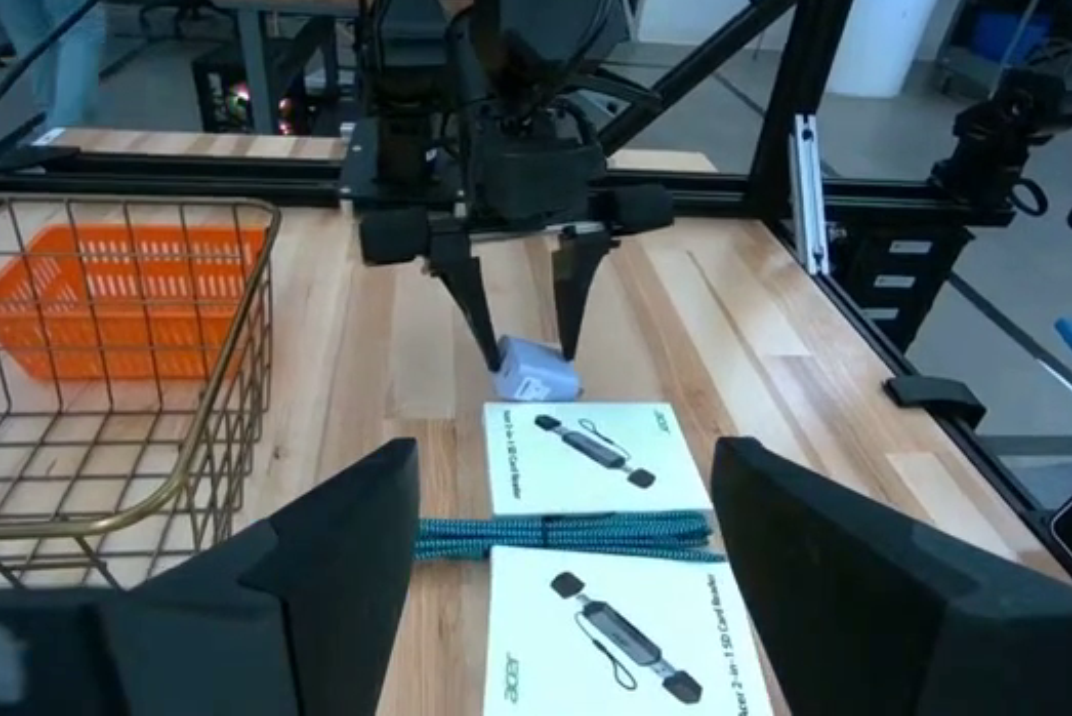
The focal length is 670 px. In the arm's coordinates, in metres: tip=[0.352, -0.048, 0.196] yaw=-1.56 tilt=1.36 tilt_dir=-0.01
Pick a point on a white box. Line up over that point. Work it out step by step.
White box: pixel (583, 458)
Going straight down, the gripper lands: below the image
Error right in the image: about 0.041 m
Error up in the image: about 0.201 m
Image right, in the arm's axes = (cos(yaw), sin(yaw)) = (cos(-1.56), sin(-1.56)) = (0.011, -1.000)
Image up, in the arm's axes = (-sin(yaw), cos(yaw)) = (1.000, 0.011)
Move = error right * image right + error up * image up = 0.041 * (0.011, -1.000) + 0.201 * (1.000, 0.011) = (0.201, -0.039) m
Goal = tip + move = (0.352, -0.048) + (0.201, -0.039) = (0.553, -0.087) m
Distance to move = sqrt(0.201^2 + (-0.039)^2) = 0.205 m
Lined up before the move (within 0.02 m)? 0.205 >= 0.02, so no
